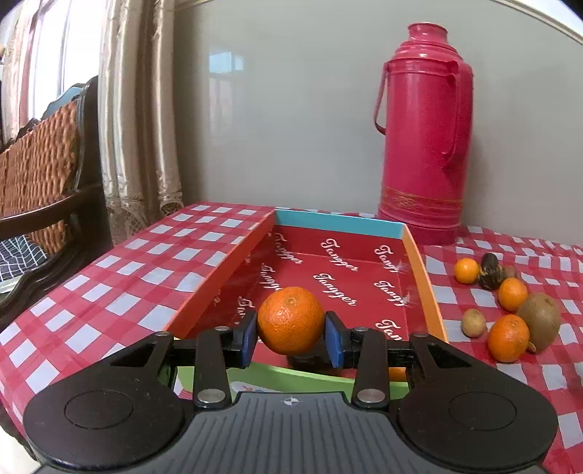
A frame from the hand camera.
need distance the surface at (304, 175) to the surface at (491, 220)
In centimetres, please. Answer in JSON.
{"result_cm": 42.2}
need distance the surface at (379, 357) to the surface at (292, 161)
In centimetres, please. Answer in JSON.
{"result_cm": 52.6}
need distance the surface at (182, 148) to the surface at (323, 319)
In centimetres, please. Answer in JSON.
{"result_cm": 63.1}
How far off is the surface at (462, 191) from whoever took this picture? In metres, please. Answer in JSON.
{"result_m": 0.354}
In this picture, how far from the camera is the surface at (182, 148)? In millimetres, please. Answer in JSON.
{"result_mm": 613}
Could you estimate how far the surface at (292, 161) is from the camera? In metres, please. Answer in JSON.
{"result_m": 0.555}
